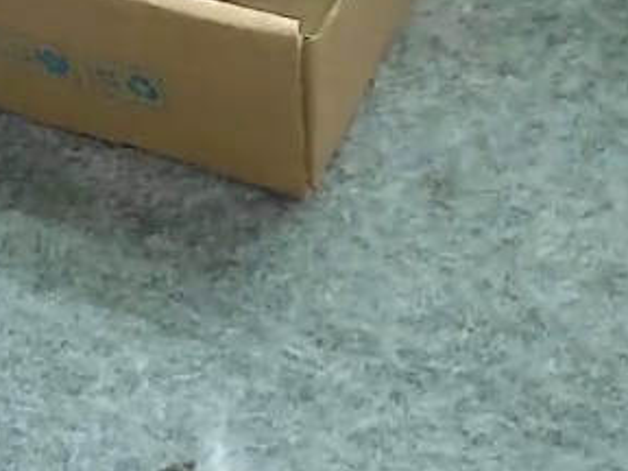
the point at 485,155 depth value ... 0.241 meters
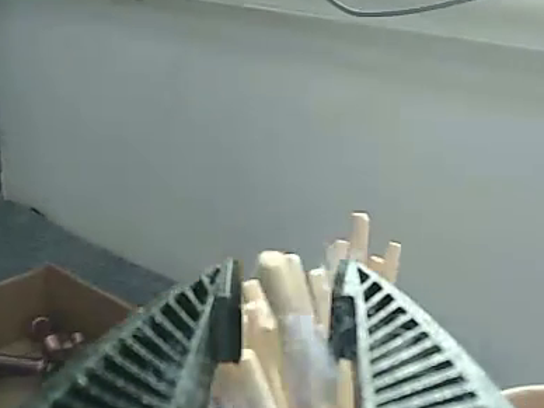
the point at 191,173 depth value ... 0.514 meters
